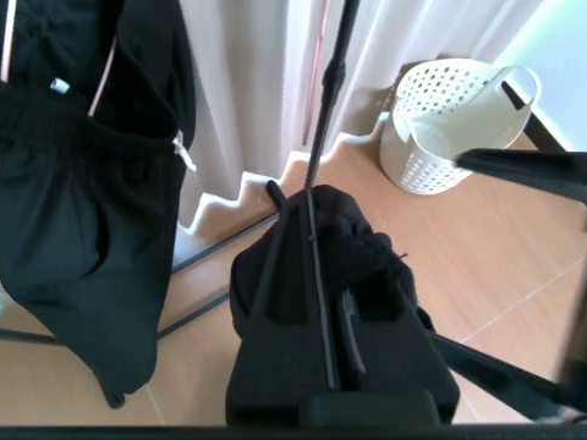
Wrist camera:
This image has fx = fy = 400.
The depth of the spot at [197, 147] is 1.0 m.
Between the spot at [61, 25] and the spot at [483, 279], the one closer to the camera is the spot at [61, 25].
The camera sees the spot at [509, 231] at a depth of 1.4 m.
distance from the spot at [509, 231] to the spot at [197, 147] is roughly 1.1 m
